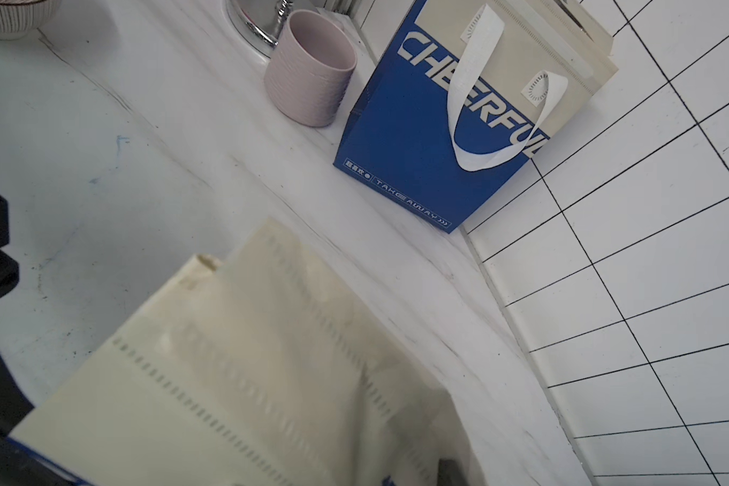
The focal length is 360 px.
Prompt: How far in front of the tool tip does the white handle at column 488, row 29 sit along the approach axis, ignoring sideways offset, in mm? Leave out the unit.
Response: 342

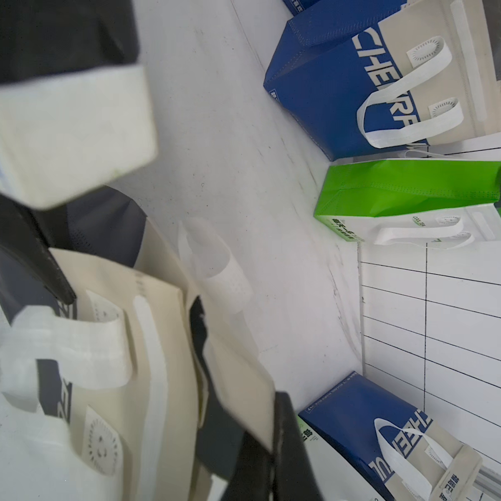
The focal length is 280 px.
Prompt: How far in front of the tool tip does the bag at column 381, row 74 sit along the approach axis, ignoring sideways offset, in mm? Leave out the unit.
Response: 322

